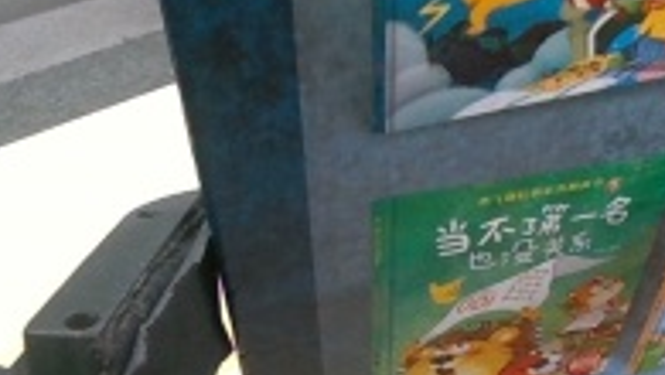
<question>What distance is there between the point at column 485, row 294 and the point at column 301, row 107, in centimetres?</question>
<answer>About 3.9 centimetres.</answer>
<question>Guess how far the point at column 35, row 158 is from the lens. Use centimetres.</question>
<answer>About 42.1 centimetres.</answer>
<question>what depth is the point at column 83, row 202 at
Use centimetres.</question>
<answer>About 39.6 centimetres.</answer>
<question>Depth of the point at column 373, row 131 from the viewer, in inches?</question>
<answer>About 3.0 inches.</answer>
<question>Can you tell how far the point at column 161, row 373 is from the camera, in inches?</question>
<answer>About 3.0 inches.</answer>
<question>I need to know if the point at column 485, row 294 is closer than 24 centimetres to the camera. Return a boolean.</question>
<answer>True</answer>
